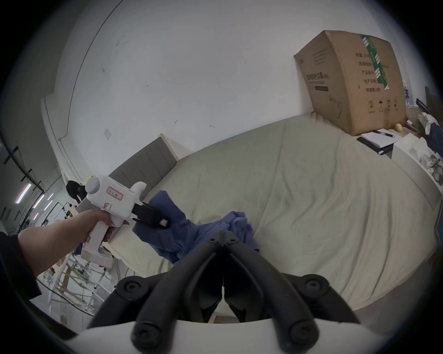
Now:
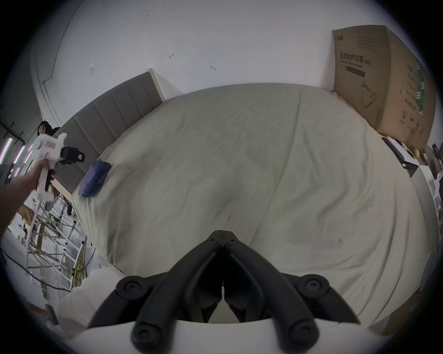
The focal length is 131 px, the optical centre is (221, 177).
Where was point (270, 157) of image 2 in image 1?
[259, 195]
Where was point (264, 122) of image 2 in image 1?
[255, 170]
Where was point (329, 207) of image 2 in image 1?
[299, 216]
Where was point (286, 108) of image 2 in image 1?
[271, 151]
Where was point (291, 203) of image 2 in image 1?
[272, 220]
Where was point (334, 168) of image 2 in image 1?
[303, 189]
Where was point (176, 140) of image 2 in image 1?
[197, 196]
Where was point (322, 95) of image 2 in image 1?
[302, 121]
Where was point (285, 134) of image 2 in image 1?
[269, 176]
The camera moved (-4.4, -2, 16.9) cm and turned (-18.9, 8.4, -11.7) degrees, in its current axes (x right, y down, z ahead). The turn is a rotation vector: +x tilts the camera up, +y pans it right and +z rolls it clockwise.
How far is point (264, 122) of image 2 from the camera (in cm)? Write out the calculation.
Same point in image 1: (255, 170)
Lens distortion: too large to triangulate
Estimated depth ≈ 36.7 cm
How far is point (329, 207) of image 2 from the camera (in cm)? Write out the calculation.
Same point in image 1: (299, 216)
Lens distortion: too large to triangulate
Estimated depth ≈ 17.0 cm
